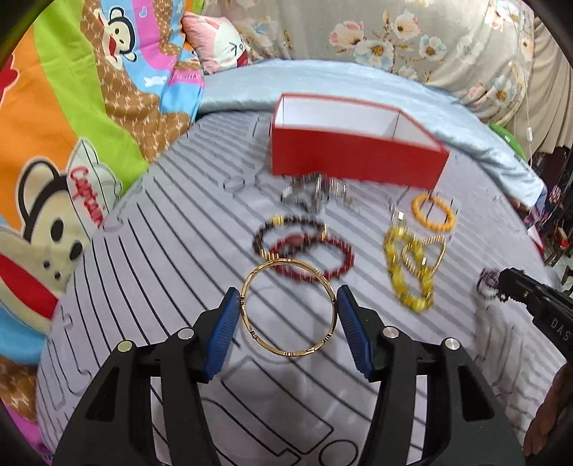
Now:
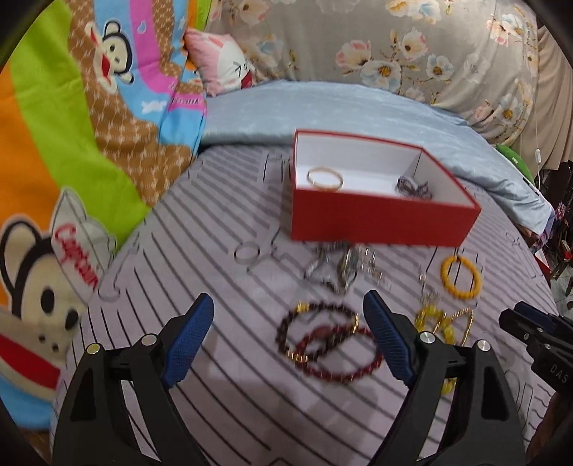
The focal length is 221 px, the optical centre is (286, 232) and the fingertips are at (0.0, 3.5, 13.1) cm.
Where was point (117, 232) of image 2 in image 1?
[123, 178]
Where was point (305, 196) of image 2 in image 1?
[283, 133]
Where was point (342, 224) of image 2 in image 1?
[318, 160]
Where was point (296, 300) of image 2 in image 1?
[273, 215]
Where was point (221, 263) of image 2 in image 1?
[211, 192]
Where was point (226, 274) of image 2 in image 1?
[215, 199]
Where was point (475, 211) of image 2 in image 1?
[443, 155]
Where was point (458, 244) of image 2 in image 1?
[432, 187]
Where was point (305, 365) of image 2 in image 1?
[277, 265]
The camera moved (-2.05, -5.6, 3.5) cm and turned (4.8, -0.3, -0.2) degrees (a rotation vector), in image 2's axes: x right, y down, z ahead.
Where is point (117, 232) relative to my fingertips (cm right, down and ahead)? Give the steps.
Same point in image 1: (123, 178)
Lens distortion: too large to triangulate
Depth: about 21.2 cm
Right of the camera: about -20.7 cm
Down from the camera: about -0.1 cm
From the fingertips = (right, down, depth) - fingertips = (-20.7, -0.1, 21.2) - (0.0, 3.5, 13.1) = (-20.7, -3.6, 8.1) cm
Between the fingers? no
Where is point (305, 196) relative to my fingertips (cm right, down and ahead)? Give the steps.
Same point in image 1: (283, 133)
Lens distortion: too large to triangulate
Depth: about 19.0 cm
Right of the camera = (x - centre x) * depth / focal length = (305 - 286) * 19.0 / 221 = 1.6 cm
Down from the camera = (y - centre y) * depth / focal length = (196 - 232) * 19.0 / 221 = -3.1 cm
From the fingertips = (right, down, depth) - fingertips = (1.6, -3.1, 19.0) - (0.0, 3.5, 13.1) = (1.6, -6.6, 5.9) cm
Between the fingers? no
